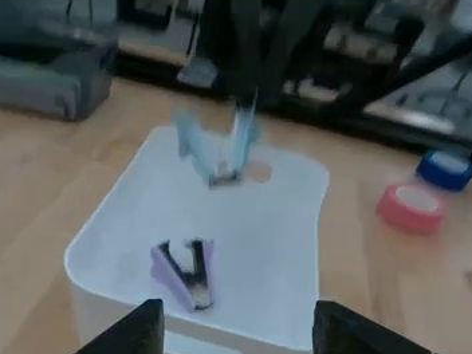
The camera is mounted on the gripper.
For alignment with the small lilac stapler at 183,276, the direction of travel is left.
